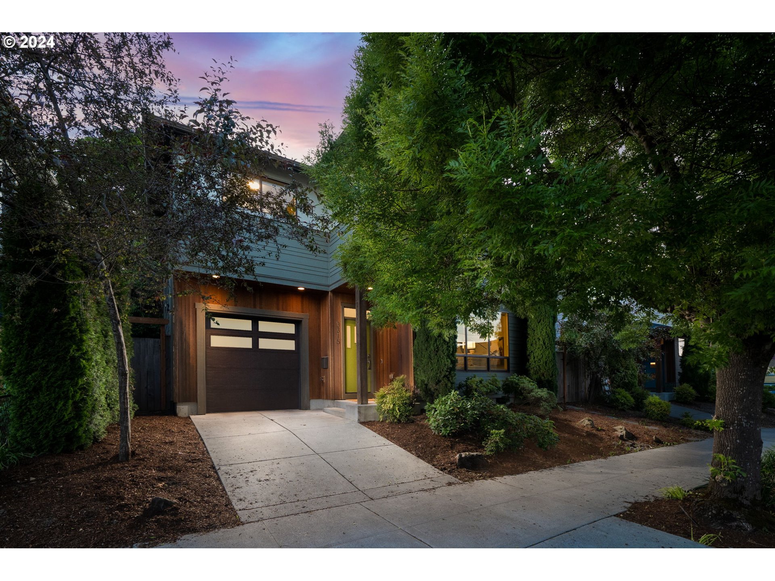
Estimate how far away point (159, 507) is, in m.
3.662
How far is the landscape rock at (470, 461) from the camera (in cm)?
556.2
